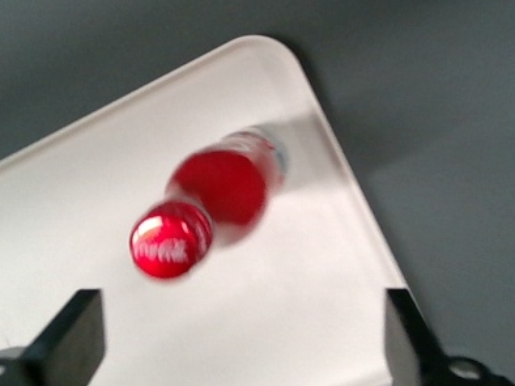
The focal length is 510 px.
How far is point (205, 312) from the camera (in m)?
0.368
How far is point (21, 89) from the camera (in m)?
0.371
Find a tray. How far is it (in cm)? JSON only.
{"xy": [245, 348], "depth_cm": 36.8}
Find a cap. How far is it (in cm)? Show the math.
Pixel: (173, 237)
Endpoints: (140, 269), (201, 208)
Apparent size = sqrt((201 - 140)^2 + (269 - 208)^2) = 86 px
Actual size ≈ 3.2 cm
Depth = focal length * actual size / apparent size = 510 * 3.2 / 86 = 19.0 cm
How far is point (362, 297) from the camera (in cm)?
35.5
